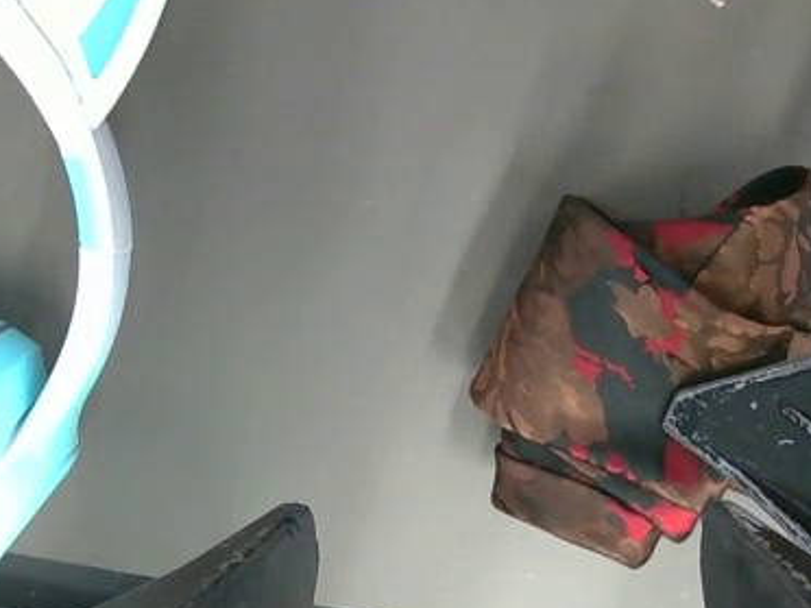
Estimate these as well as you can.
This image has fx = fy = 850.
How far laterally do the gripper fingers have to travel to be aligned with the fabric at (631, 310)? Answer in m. right by 0.033
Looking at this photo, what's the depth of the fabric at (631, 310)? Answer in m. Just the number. 0.224
